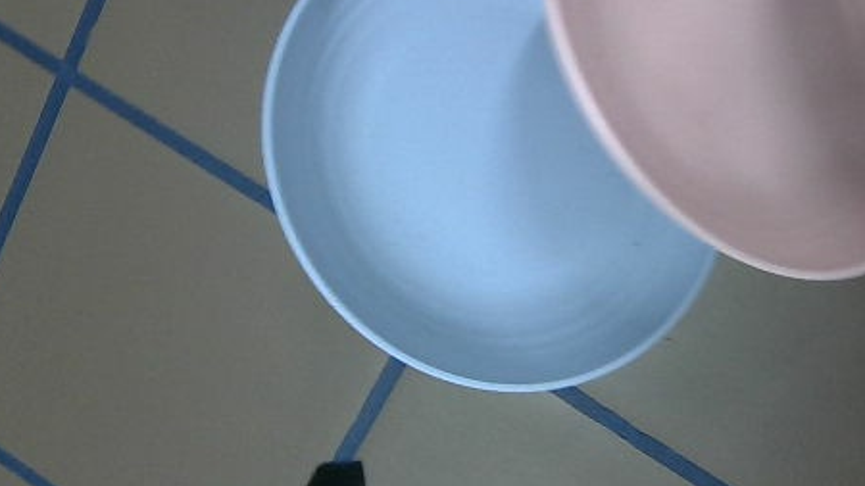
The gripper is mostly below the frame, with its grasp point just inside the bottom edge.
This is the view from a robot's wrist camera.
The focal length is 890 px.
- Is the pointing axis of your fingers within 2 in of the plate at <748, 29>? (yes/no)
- No.
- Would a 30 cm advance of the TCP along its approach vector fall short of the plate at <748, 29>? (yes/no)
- No.
